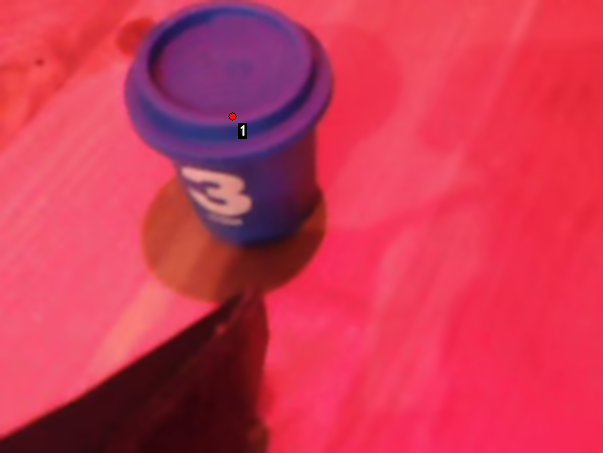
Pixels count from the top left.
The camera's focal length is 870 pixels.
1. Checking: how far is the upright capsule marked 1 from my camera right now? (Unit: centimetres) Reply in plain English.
It's 15cm away.
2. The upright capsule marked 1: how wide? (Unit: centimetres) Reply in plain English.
Something like 3cm.
